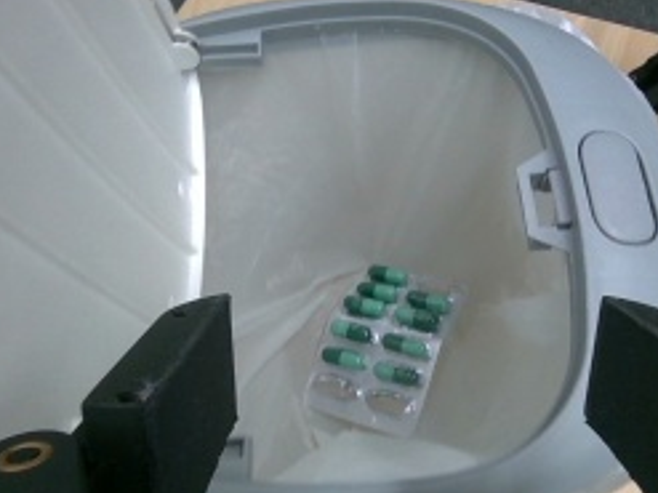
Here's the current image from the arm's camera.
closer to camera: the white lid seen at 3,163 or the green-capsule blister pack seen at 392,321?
the white lid
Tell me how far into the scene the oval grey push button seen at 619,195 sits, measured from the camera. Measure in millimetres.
I'd estimate 178 mm.
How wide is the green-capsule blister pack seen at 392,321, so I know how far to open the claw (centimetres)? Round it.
Just about 5 cm.
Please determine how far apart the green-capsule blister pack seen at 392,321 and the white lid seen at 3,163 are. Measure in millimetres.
Best guess: 178 mm.
